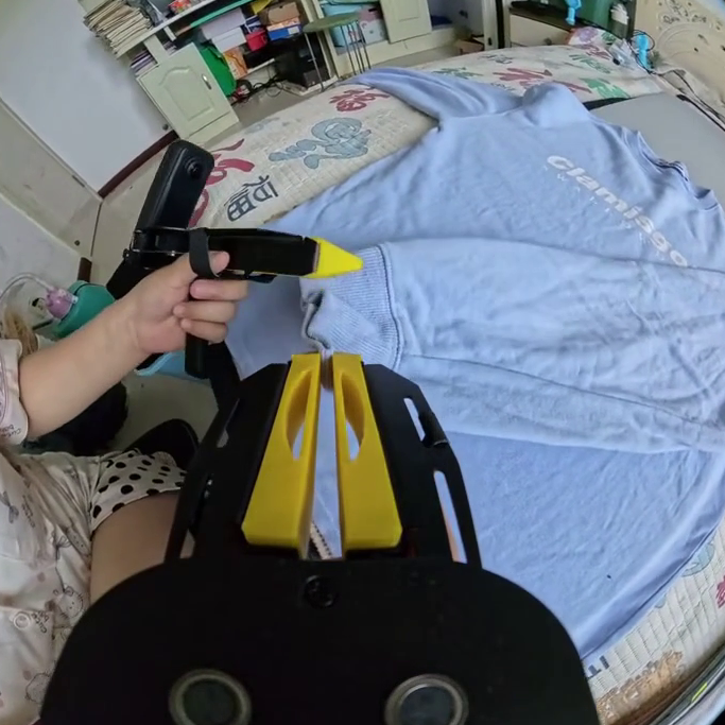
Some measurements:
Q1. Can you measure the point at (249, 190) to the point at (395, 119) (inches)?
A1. 19.1

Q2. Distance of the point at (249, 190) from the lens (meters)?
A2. 0.692

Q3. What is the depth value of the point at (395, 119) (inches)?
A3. 28.8

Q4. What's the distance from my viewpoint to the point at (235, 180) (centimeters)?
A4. 71.2

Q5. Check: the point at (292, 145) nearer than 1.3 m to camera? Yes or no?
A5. yes

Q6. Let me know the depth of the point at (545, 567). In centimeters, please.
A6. 31.8

